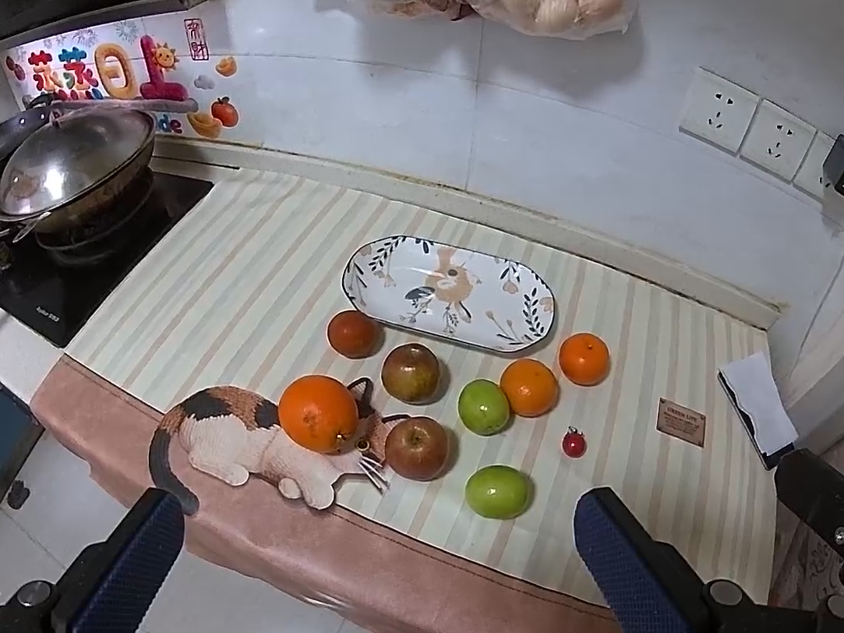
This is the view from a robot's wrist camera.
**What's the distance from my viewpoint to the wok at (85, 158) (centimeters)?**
I'd say 59.2 cm.

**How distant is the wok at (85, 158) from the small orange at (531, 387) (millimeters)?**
About 704 mm.

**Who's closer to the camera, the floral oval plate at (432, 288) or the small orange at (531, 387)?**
It looks like the small orange is nearer.

